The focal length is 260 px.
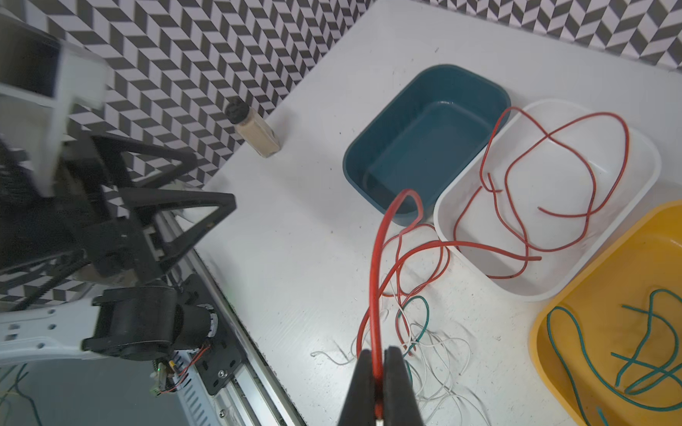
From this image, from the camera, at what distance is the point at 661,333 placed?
0.781 feet

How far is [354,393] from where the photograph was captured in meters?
0.068

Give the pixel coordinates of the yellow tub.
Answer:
(615, 258)

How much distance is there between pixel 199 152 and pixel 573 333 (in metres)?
0.724

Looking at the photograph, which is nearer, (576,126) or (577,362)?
(577,362)

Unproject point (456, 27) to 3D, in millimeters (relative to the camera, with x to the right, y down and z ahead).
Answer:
(259, -388, 557)

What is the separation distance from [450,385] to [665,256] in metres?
0.289

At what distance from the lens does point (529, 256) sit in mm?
325

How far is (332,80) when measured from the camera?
64.5 centimetres

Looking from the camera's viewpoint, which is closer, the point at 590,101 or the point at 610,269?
the point at 610,269

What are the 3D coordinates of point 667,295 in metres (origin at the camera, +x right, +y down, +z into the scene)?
(0.366, 0.086, 0.248)

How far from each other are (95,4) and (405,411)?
2.055ft

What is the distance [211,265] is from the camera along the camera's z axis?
52.8 cm

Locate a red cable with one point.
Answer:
(375, 283)

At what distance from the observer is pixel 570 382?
25.1cm

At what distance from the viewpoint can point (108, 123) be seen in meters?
0.509

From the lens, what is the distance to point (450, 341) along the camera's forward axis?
12.49 inches

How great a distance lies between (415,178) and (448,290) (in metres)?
0.186

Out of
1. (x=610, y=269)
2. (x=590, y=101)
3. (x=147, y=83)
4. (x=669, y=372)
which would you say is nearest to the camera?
(x=669, y=372)
